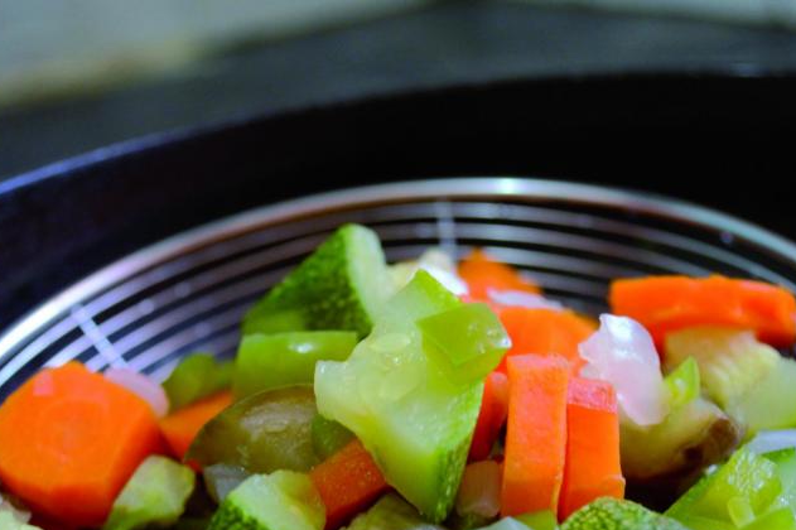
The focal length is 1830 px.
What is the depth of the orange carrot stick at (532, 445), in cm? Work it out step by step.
Opposite edges: (539, 355), (533, 513)
Physical span ~ 2.2 cm
Span in the image = sqrt((539 - 533)**2 + (513 - 355)**2) = 158 px
Depth = focal length * physical span / span in the image = 1830 * 2.2 / 158 = 25.5 cm
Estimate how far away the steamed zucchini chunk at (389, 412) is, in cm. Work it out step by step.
Opposite edges: (316, 364), (452, 507)
Physical span ~ 2.7 cm
Span in the image = sqrt((452 - 316)**2 + (507 - 364)**2) = 197 px
Depth = focal length * physical span / span in the image = 1830 * 2.7 / 197 = 25.1 cm
